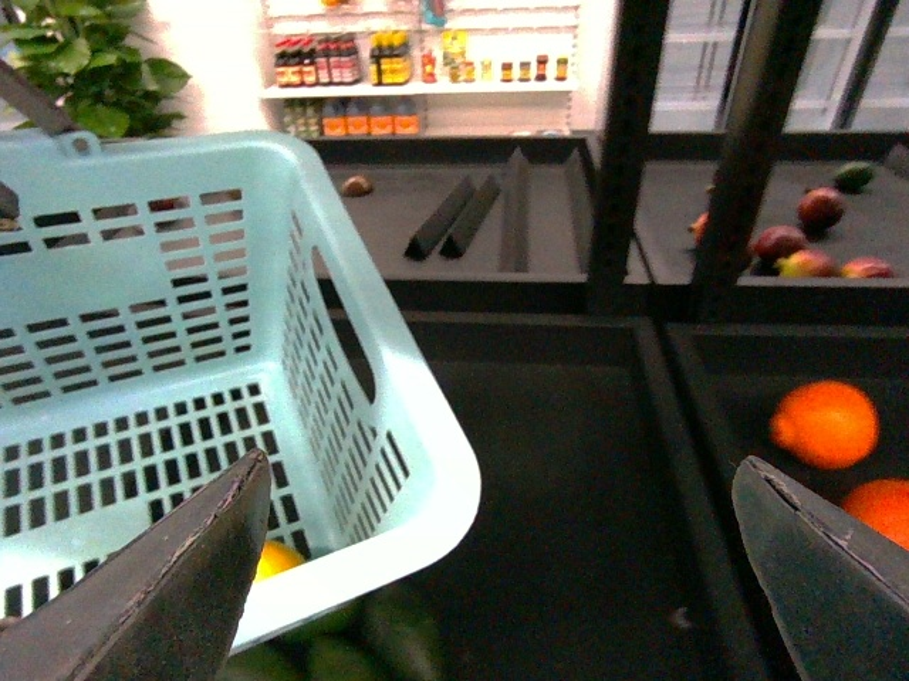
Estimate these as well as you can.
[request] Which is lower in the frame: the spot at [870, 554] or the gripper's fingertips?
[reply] the spot at [870, 554]
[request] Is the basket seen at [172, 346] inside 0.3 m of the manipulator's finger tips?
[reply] no
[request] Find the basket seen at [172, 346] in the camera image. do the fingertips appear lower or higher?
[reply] lower
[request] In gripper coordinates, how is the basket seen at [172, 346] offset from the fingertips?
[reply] 0.228 m left / 0.148 m down / 0.300 m forward
